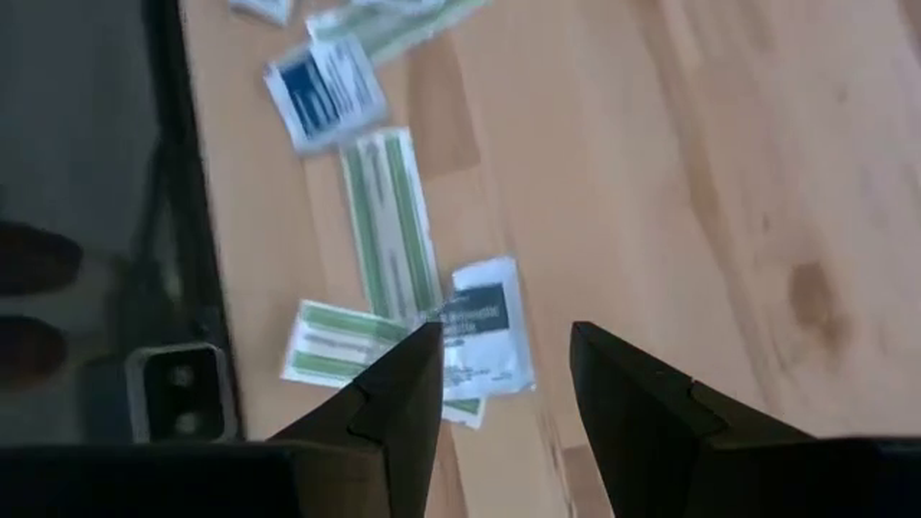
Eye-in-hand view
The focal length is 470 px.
Prompt: If this photo is mirrored horizontally, which side of the blue-marked square located at <324, 88> will the white square packet located at <482, 324> be on, right or left?
Response: left

Prompt: If the image were flipped only top to bottom, which side of the blue-marked square located at <324, 88> would the white square packet located at <482, 324> be on, left or right?
Response: right

Prompt: Trimming the image upward from its lower edge, which of the blue-marked square located at <324, 88> or the white square packet located at <482, 324> is the first to be trimmed off?
Response: the white square packet

